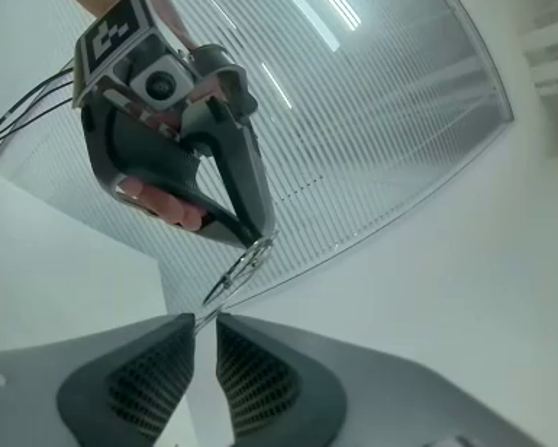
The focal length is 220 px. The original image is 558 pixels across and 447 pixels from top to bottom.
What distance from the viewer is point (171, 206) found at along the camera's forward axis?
12.0 cm

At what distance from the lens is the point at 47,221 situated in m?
0.252

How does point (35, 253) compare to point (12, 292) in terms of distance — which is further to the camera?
point (35, 253)

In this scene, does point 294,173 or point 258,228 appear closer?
point 258,228

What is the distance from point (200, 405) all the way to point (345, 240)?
0.694m

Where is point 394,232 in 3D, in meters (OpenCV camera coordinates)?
(0.371, 0.033, 0.711)

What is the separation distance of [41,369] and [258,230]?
13.1 centimetres

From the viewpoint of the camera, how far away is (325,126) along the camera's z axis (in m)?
0.608

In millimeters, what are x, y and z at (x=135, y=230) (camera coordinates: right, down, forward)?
(-426, 27, 565)

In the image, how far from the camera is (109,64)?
0.076 metres

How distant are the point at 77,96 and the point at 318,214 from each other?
641mm

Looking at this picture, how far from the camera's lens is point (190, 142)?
0.497 ft

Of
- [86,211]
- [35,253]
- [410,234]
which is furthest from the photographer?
[410,234]

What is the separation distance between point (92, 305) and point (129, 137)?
0.378 metres

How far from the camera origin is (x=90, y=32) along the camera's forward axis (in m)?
0.076

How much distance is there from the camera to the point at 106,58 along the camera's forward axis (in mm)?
75

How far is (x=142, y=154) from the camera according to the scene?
11.2 cm
